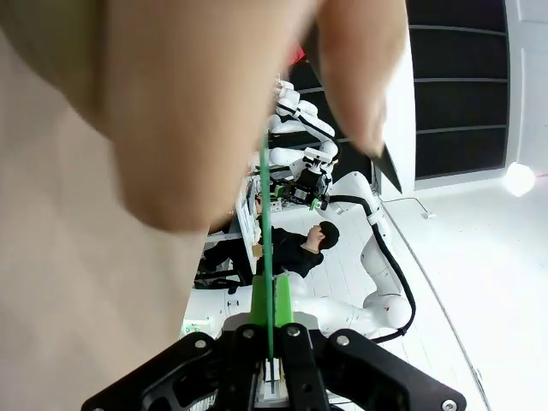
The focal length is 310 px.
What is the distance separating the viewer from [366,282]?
359.8cm

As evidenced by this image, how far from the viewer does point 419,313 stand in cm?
293.4

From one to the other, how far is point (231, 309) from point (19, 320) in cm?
71.8

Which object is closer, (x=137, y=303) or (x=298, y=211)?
(x=137, y=303)

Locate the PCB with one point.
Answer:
[265, 215]

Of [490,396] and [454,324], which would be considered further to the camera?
[454,324]

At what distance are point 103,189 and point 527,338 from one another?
3.67 metres

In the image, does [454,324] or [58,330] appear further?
[454,324]

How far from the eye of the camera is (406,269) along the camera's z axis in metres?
3.52

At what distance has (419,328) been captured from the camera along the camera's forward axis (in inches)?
109.31

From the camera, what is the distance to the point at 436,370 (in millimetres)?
2319

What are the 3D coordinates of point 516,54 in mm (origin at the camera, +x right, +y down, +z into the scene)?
(4035, -2587, 3510)

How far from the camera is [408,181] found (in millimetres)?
4784

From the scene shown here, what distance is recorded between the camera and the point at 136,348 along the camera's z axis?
1.298 feet

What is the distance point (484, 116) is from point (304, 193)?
17.222 feet

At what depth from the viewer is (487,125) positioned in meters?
4.41

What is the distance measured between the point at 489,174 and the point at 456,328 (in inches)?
141.40

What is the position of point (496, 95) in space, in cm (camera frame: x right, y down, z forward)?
(382.7, -197.3, 410.2)
